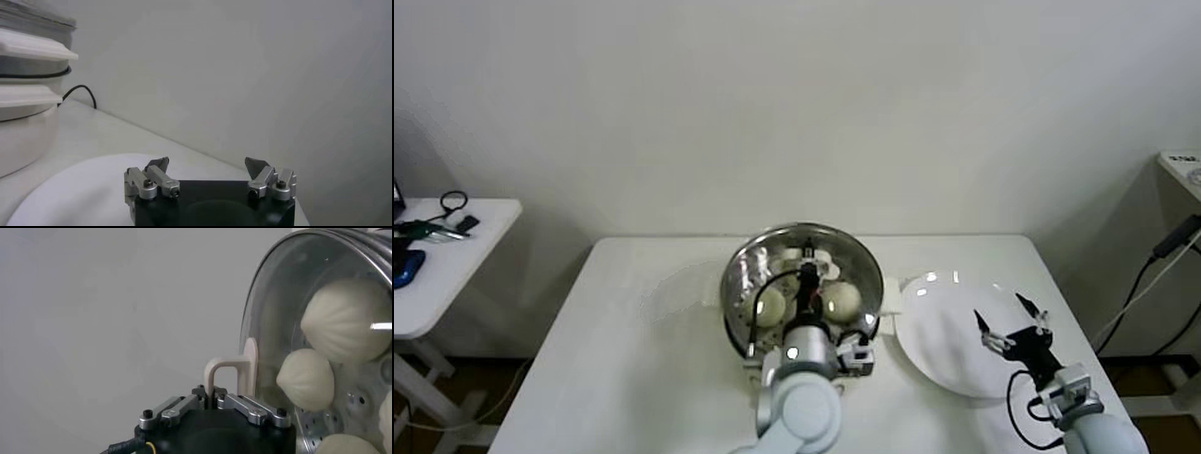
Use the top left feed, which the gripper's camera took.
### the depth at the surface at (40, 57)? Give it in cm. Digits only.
22.7

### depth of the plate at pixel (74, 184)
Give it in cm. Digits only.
28.6

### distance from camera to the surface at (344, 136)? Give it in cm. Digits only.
46.4

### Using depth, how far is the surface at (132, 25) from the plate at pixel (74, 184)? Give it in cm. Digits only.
43.6

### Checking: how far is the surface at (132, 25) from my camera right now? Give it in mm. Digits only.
553

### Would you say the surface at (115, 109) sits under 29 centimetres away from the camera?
No

